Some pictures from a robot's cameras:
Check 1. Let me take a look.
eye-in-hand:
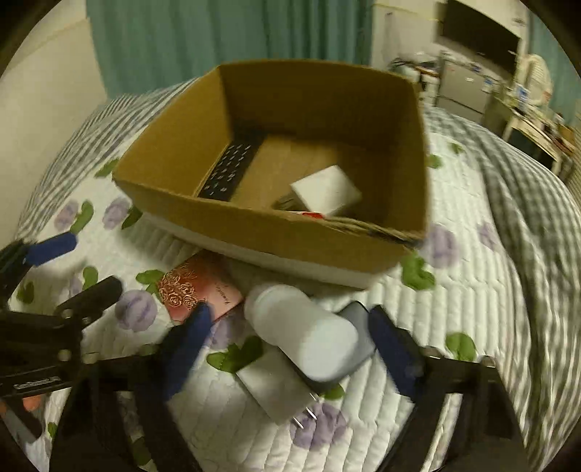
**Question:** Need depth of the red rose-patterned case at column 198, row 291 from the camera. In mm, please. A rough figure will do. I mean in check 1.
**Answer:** ~184mm.

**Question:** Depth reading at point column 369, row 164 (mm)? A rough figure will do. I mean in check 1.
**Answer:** ~238mm.

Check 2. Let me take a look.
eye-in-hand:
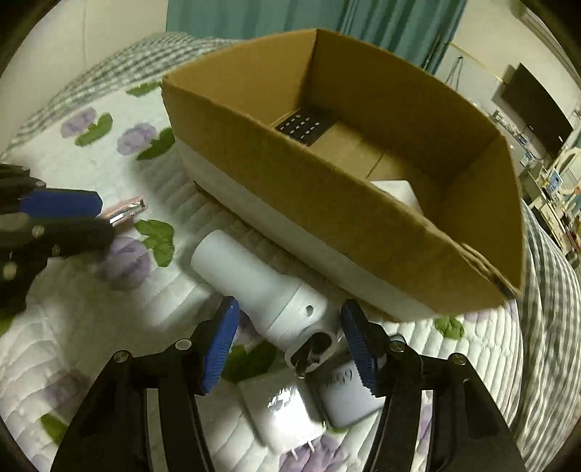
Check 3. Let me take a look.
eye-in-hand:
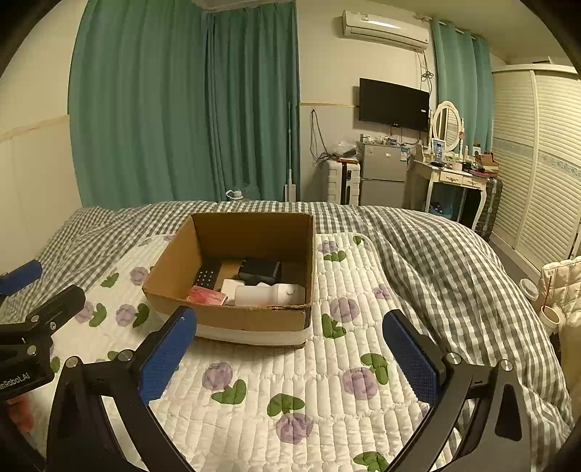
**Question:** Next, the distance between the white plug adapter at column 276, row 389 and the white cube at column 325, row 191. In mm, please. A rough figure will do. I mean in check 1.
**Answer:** ~167mm.

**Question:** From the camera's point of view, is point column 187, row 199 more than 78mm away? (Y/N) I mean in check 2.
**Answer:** Y.

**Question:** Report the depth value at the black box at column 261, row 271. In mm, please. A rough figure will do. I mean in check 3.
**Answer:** ~358mm.

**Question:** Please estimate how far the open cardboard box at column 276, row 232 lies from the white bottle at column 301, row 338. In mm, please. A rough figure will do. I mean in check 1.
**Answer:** ~52mm.

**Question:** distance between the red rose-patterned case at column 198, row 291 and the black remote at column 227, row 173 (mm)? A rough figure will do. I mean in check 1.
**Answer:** ~136mm.

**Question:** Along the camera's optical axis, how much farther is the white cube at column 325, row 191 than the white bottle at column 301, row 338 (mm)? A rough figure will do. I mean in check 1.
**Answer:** ~103mm.

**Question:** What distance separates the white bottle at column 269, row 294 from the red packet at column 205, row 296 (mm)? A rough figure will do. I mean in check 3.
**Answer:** ~108mm.

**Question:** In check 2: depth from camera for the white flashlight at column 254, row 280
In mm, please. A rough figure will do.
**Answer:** ~116mm.

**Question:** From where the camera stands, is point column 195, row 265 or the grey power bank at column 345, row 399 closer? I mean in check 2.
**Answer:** The grey power bank at column 345, row 399.

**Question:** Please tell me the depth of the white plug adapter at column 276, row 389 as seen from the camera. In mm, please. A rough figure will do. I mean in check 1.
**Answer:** ~137mm.

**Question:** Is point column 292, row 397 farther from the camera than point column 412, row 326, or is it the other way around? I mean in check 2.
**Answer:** Point column 412, row 326.

